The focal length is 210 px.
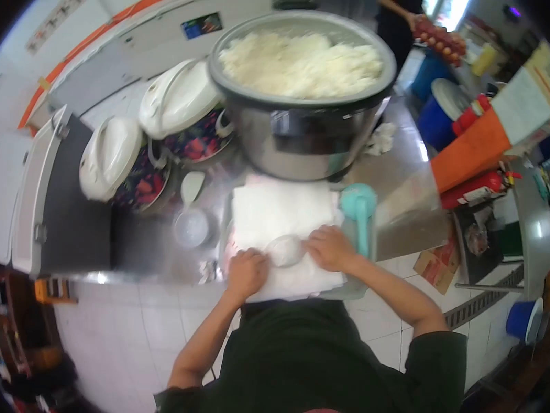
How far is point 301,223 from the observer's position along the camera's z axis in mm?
539

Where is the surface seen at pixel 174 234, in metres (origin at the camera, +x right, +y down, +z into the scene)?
(-0.280, 0.076, 0.540)

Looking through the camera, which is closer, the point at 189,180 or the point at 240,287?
the point at 240,287

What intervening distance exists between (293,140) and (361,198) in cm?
22.9

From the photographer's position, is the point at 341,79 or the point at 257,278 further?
the point at 257,278

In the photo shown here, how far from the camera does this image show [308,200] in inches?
21.46

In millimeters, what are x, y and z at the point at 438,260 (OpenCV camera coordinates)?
(1229, 390, 1200)

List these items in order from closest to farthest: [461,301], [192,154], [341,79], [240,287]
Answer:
[341,79] < [240,287] < [192,154] < [461,301]

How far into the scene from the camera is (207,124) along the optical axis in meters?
0.472

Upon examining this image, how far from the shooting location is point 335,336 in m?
0.292

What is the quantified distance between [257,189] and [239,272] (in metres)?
0.225

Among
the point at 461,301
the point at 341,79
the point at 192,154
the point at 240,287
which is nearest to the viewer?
the point at 341,79

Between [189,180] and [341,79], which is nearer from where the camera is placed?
[341,79]

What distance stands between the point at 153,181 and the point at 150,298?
1.107m

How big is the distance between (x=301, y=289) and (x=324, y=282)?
59 millimetres

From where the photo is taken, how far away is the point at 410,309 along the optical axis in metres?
0.313

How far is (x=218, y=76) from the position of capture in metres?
0.303

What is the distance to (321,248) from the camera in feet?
1.516

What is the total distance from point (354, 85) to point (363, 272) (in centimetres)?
35.9

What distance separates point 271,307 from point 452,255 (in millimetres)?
1595

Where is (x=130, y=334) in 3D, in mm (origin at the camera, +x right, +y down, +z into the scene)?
(-1223, 1050, 1221)

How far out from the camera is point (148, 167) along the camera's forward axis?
47.2cm

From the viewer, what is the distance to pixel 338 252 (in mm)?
441
